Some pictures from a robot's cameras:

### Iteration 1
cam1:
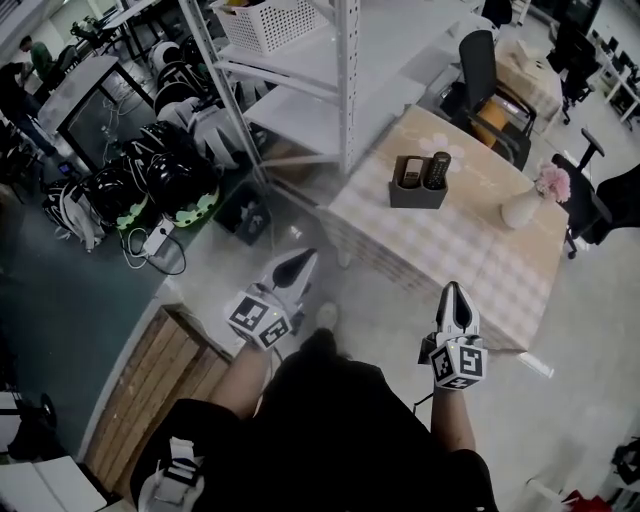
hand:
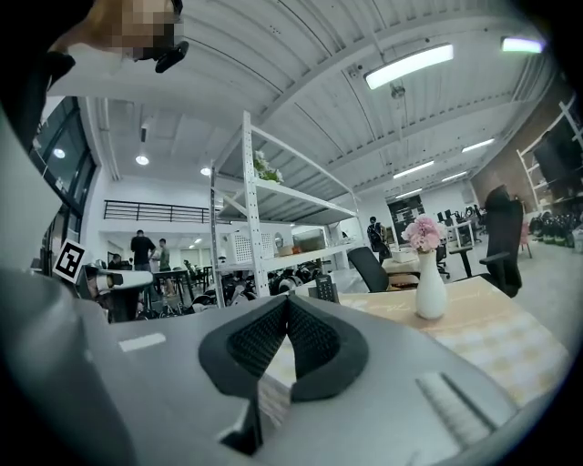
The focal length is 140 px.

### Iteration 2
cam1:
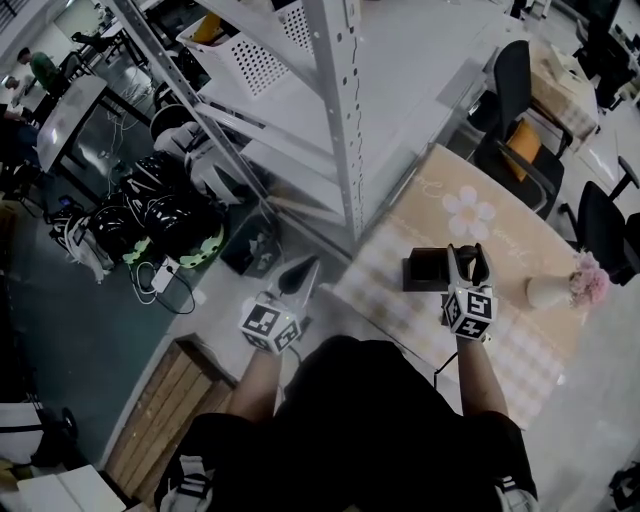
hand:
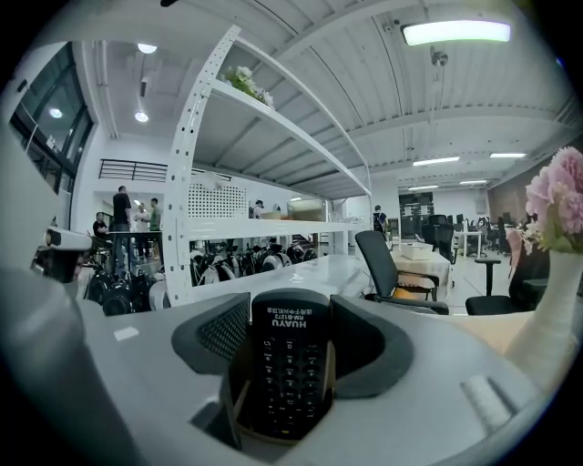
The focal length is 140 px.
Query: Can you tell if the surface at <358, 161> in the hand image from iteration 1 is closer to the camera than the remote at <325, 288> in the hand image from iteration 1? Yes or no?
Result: No
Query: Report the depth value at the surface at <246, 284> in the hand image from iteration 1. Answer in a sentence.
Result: The z-distance from the camera to the surface at <246, 284> in the hand image from iteration 1 is 1.88 m.

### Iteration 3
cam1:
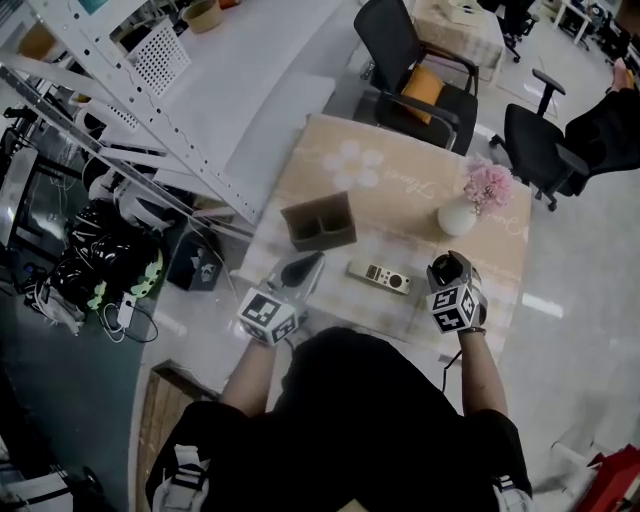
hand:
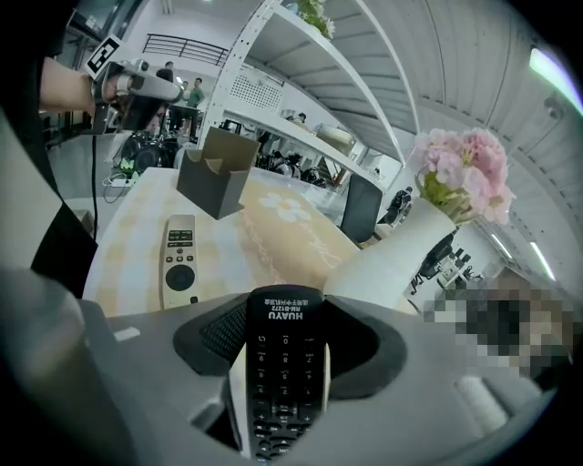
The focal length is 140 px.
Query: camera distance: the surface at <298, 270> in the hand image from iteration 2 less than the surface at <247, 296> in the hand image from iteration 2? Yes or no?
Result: No
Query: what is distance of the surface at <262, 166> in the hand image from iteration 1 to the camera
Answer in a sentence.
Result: Measured from the camera, the surface at <262, 166> in the hand image from iteration 1 is 0.88 m away.
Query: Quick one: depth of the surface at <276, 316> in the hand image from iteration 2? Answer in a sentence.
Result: The distance between the lens and the surface at <276, 316> in the hand image from iteration 2 is 0.10 m.
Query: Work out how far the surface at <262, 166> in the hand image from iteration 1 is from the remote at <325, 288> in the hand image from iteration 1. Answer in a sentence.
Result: The Euclidean distance from the surface at <262, 166> in the hand image from iteration 1 to the remote at <325, 288> in the hand image from iteration 1 measures 0.83 m.
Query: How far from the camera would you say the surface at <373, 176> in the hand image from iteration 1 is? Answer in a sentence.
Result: The z-distance from the camera to the surface at <373, 176> in the hand image from iteration 1 is 3.82 m.
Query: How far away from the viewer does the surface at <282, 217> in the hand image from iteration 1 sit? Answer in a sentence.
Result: From where the picture was taken, the surface at <282, 217> in the hand image from iteration 1 is about 1.53 m away.
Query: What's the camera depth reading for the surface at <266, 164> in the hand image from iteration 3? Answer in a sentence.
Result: The distance between the lens and the surface at <266, 164> in the hand image from iteration 3 is 1.88 m.
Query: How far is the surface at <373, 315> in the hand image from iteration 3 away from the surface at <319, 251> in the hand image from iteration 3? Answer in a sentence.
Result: The 3D distance between the surface at <373, 315> in the hand image from iteration 3 and the surface at <319, 251> in the hand image from iteration 3 comes to 0.27 m.
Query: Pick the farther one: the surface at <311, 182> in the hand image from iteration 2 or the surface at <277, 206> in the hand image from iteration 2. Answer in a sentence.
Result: Of the surface at <311, 182> in the hand image from iteration 2 and the surface at <277, 206> in the hand image from iteration 2, the one with the larger depth is the surface at <277, 206> in the hand image from iteration 2.
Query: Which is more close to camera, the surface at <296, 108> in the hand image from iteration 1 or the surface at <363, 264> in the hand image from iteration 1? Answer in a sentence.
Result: From the camera's viewpoint, the closer of the surface at <296, 108> in the hand image from iteration 1 and the surface at <363, 264> in the hand image from iteration 1 is the surface at <363, 264> in the hand image from iteration 1.
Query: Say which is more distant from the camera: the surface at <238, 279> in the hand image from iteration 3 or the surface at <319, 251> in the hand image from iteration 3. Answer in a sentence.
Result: Out of the surface at <238, 279> in the hand image from iteration 3 and the surface at <319, 251> in the hand image from iteration 3, the one further from the camera is the surface at <319, 251> in the hand image from iteration 3.
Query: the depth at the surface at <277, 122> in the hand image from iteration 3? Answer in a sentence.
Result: The surface at <277, 122> in the hand image from iteration 3 lies at roughly 0.47 m from the camera.
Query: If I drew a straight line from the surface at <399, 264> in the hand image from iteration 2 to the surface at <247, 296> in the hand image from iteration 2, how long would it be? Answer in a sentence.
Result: Taking depth into account, the surface at <399, 264> in the hand image from iteration 2 and the surface at <247, 296> in the hand image from iteration 2 are 1.53 m apart.
